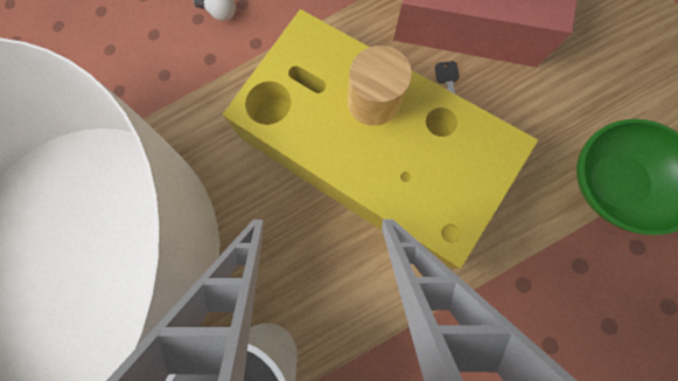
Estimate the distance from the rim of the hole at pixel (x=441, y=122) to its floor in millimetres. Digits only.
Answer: 20
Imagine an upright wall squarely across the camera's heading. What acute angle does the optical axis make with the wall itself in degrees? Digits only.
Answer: 11
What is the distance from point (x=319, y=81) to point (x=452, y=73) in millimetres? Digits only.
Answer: 129
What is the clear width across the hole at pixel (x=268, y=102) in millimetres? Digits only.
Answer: 35
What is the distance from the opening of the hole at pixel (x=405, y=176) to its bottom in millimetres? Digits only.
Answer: 4
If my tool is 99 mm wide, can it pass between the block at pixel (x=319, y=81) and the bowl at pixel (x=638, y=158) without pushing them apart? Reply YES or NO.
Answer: NO
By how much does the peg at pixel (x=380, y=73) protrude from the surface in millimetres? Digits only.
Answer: 41
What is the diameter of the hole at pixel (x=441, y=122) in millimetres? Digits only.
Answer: 22
